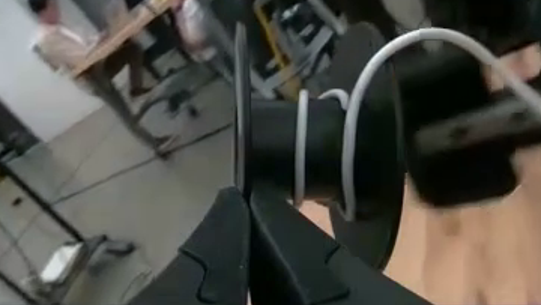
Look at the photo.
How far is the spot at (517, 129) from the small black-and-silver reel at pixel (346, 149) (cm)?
8.7 centimeters
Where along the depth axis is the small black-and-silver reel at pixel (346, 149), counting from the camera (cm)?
14.3 centimeters
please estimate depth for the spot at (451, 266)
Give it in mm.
553 millimeters
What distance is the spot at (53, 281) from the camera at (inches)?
107.9 inches
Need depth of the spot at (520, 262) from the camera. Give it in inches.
20.1 inches
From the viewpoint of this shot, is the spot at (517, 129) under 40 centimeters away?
Yes
